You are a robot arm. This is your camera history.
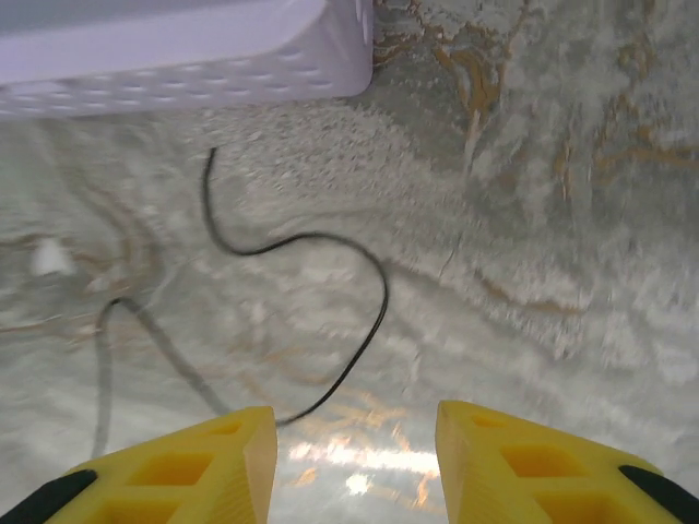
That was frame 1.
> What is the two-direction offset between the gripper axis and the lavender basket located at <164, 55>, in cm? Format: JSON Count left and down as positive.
{"left_cm": 3.8, "down_cm": -7.3}
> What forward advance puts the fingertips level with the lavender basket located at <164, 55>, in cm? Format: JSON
{"estimate_cm": 2.5}
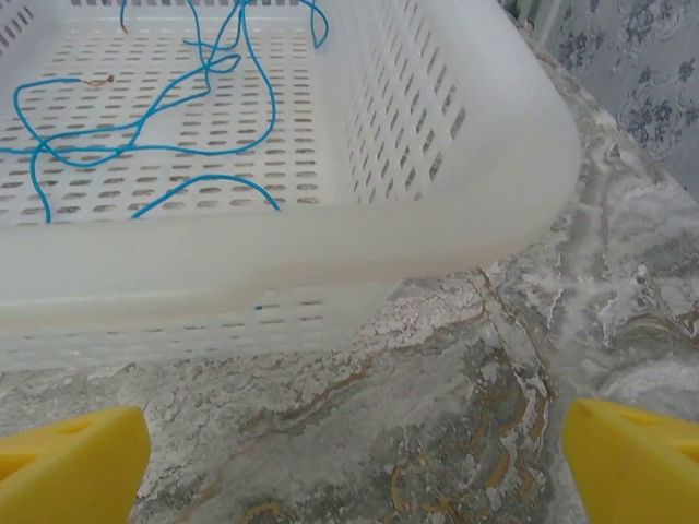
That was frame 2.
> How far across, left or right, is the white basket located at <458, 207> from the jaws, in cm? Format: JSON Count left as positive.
{"left_cm": -1.6}
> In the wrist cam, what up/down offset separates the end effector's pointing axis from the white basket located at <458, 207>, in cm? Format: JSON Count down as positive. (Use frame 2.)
{"down_cm": -5.1}
